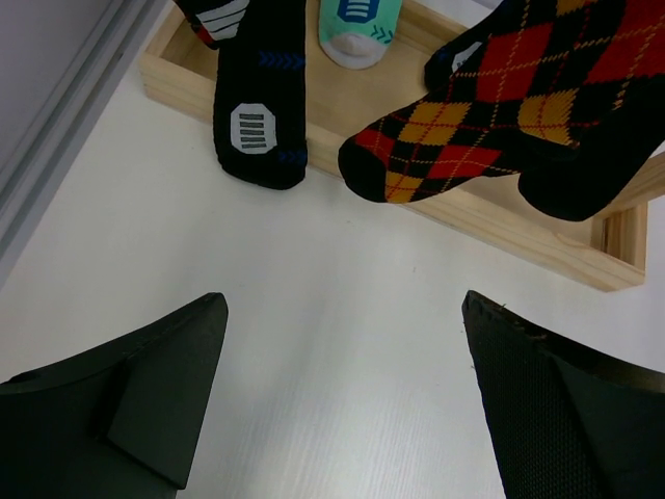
**Question:** Depth check: which is nearer the camera, the spot at pixel (420, 373) or the spot at pixel (530, 33)?
**Answer:** the spot at pixel (530, 33)

**Question:** How much extra distance from the camera does the spot at pixel (379, 217) have compared with the spot at pixel (57, 476)?
**Answer:** 14.5 inches

**Question:** Which has the larger distance to the camera, the spot at pixel (383, 434) or the spot at pixel (371, 45)?
**Answer:** the spot at pixel (371, 45)

**Question:** The spot at pixel (420, 373) and the spot at pixel (383, 434): distance?
**Answer:** 2.6 inches

**Question:** Give me the range from the camera to the spot at pixel (86, 83).
**Answer:** 15.9 inches

